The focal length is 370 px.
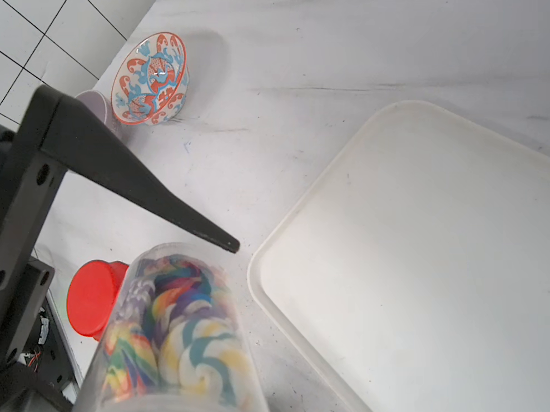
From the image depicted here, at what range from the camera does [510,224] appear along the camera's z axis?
33.8cm

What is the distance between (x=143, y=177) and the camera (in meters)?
0.124

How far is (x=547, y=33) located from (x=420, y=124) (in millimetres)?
101

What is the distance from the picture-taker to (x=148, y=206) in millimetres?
128

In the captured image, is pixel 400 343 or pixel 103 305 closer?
pixel 103 305

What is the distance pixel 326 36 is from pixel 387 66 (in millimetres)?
79

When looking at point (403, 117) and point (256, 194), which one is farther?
point (256, 194)

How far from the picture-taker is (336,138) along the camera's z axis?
41.0cm

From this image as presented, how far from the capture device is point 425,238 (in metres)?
0.352

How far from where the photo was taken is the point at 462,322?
0.325 m

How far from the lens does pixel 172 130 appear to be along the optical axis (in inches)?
19.57

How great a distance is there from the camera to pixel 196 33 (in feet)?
1.753

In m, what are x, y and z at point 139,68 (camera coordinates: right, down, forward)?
(-0.190, -0.180, 0.505)

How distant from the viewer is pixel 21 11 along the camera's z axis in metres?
0.495

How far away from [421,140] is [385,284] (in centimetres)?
12.2

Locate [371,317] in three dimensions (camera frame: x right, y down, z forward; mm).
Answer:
(76, 89, 345)

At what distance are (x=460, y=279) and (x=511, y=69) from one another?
16.6cm

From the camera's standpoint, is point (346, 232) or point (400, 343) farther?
point (346, 232)

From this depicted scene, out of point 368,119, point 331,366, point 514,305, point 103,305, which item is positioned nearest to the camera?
point 103,305

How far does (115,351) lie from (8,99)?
0.631m

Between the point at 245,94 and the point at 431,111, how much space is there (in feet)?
0.637

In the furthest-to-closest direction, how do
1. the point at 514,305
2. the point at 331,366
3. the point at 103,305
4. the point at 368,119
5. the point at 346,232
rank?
the point at 368,119 > the point at 346,232 > the point at 331,366 > the point at 514,305 > the point at 103,305

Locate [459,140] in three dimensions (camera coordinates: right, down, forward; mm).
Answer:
(142, -48, 369)
